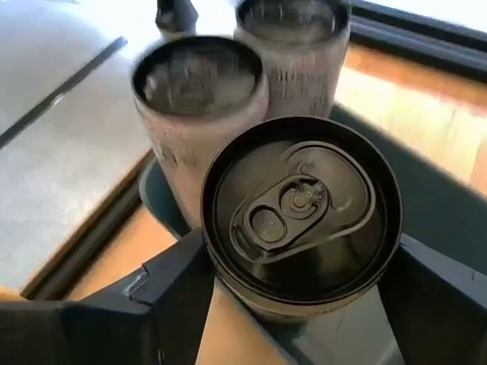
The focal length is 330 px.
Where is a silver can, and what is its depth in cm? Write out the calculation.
Pixel: (199, 77)
Edge pixels: (153, 146), (267, 101)
Size in the image = √((267 − 153)² + (146 − 101)²) = 123 px
True size ≈ 5.1 cm
Distance = focal length × true size / size in the image = 330 × 5.1 / 123 = 13.7 cm
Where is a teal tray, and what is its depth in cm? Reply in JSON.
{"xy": [454, 219], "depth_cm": 20.8}
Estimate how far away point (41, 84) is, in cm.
160.4
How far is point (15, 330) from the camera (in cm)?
3.5
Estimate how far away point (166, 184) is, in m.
0.21
